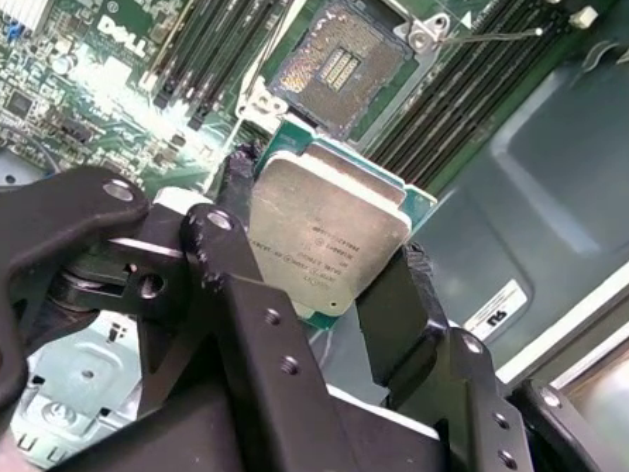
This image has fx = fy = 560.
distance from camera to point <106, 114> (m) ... 0.301
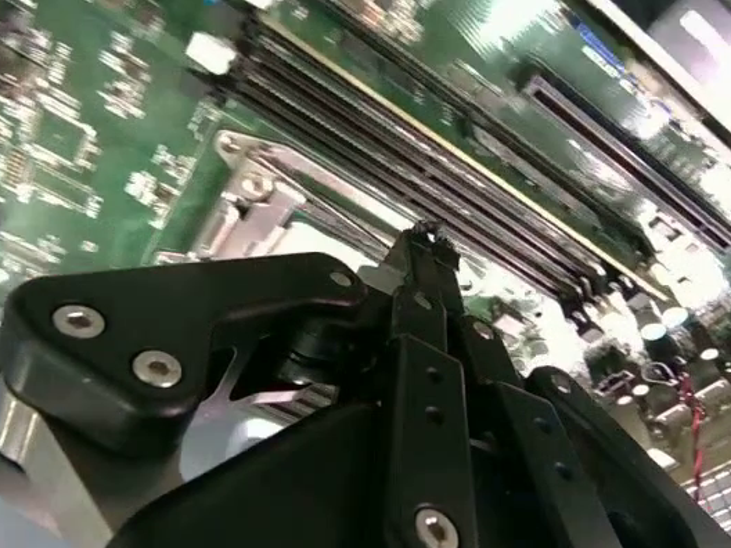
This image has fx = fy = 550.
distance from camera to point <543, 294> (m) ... 0.196
